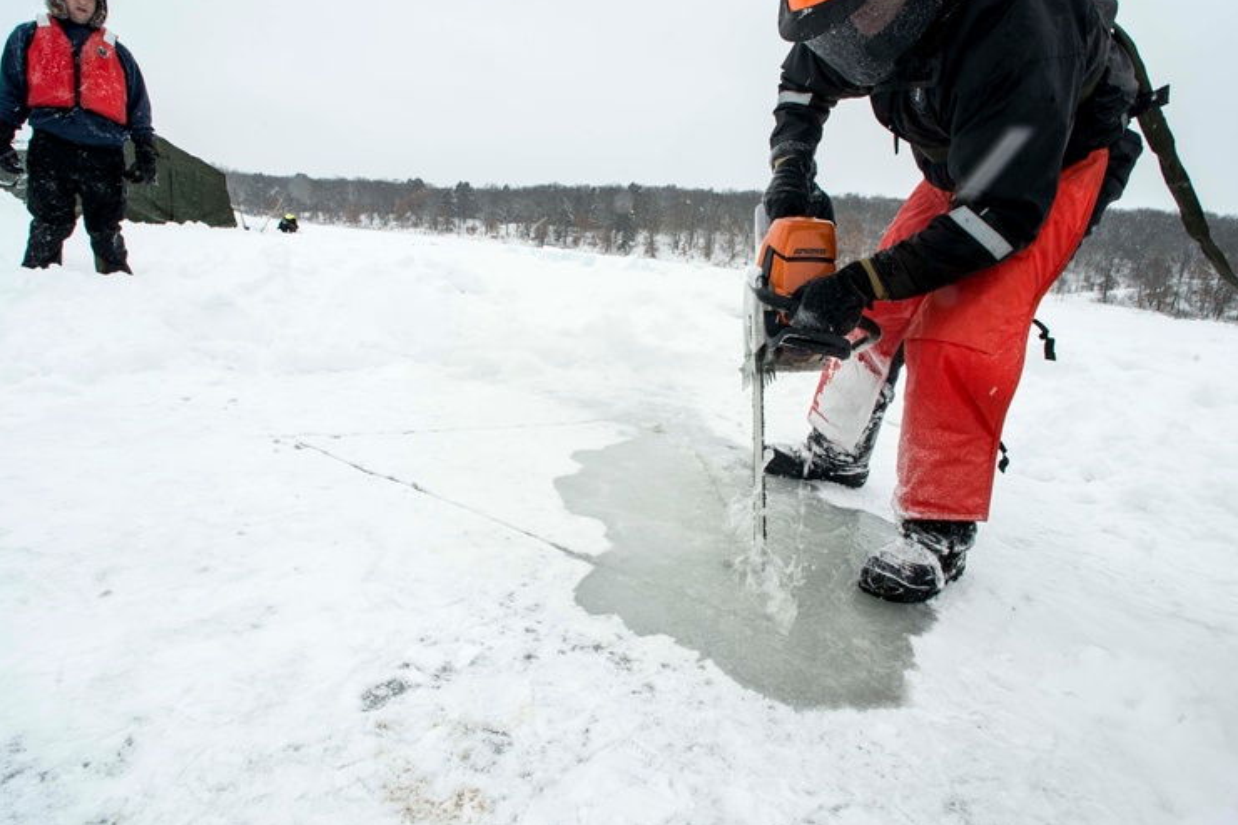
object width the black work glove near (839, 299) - 0.11 m
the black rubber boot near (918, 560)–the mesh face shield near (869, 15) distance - 0.99 m
